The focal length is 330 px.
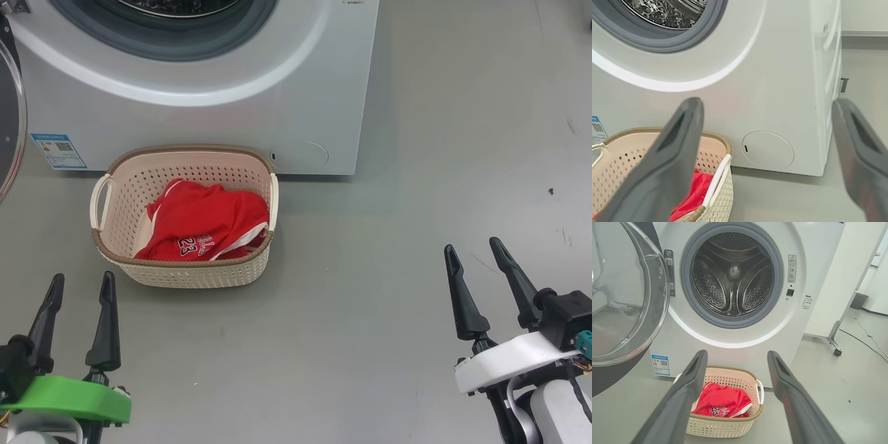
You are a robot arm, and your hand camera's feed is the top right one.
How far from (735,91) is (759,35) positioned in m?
0.127

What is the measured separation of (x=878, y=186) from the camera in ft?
0.252

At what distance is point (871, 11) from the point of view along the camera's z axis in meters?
1.045

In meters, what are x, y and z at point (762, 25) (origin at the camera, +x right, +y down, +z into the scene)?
(0.033, -0.137, 0.510)

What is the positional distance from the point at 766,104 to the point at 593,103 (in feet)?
1.372

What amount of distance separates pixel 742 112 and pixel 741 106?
1.3cm

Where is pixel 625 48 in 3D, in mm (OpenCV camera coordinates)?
(-231, -128, 658)

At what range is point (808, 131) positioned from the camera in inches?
24.10

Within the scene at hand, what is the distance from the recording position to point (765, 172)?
2.468ft

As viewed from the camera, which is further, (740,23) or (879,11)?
(879,11)

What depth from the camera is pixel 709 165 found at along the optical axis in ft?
2.287

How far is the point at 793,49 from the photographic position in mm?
519

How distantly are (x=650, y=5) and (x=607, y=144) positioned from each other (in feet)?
1.009

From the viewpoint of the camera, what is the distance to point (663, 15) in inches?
27.48

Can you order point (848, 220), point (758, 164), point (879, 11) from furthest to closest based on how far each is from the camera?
1. point (879, 11)
2. point (758, 164)
3. point (848, 220)

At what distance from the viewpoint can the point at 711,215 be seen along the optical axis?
0.542 metres

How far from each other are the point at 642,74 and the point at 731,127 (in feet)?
0.701

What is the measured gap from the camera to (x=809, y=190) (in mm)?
691

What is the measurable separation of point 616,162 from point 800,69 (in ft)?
1.448

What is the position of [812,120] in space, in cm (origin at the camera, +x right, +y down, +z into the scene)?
(13.0, 1.5, 59.3)

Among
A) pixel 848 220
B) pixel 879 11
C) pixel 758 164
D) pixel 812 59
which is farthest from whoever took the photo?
pixel 879 11

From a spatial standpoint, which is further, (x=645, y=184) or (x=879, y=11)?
(x=879, y=11)

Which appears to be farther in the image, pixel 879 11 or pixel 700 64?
pixel 879 11
